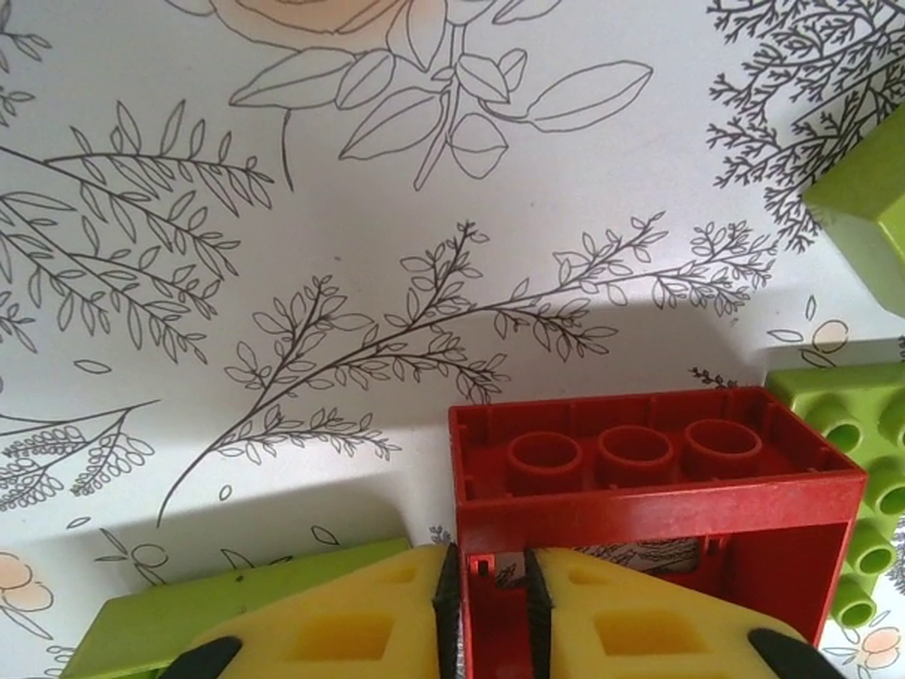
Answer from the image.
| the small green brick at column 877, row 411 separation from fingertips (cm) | 8.1 |
